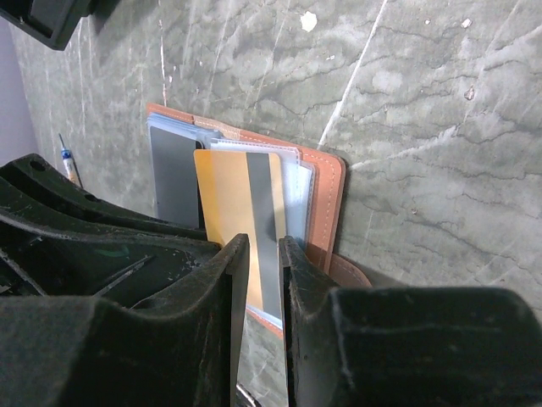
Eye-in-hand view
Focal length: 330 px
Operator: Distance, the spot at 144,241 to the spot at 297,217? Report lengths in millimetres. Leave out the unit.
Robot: 82
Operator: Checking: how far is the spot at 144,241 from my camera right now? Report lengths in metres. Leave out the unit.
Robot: 0.169
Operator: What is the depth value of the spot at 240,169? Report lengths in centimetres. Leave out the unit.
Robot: 15.6
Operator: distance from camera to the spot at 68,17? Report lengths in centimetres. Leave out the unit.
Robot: 22.2
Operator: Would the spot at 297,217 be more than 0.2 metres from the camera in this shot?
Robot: No.
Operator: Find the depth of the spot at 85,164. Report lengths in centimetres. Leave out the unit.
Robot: 38.6
